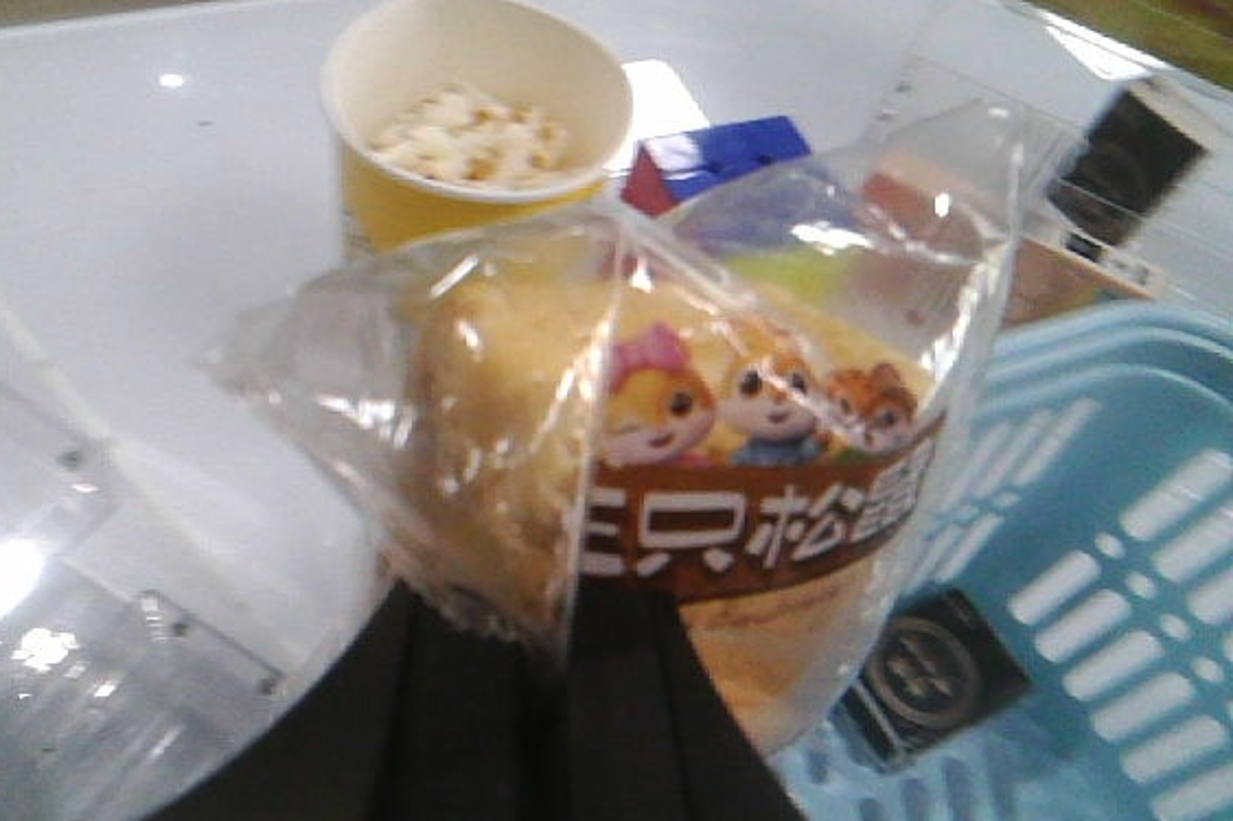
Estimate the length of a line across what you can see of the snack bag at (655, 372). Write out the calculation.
True span ≈ 7.2 cm
Edge pixels: (377, 258), (922, 483)
Span in the image = sqrt((922 - 377)^2 + (483 - 258)^2) = 590 px
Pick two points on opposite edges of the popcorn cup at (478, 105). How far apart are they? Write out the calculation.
True span ≈ 11.6 cm
Edge pixels: (335, 134), (625, 76)
Span in the image = sqrt((625 - 335)^2 + (134 - 76)^2) = 296 px
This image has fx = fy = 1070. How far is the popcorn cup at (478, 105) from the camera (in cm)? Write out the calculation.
Distance = focal length * true span / span in the image = 1070 * 11.6 / 296 = 41.9 cm
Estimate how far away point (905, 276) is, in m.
0.138
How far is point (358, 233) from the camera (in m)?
0.422
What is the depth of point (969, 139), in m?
0.164
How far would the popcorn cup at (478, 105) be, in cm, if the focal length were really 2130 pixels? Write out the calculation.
Distance = focal length * true span / span in the image = 2130 * 11.6 / 296 = 83.5 cm
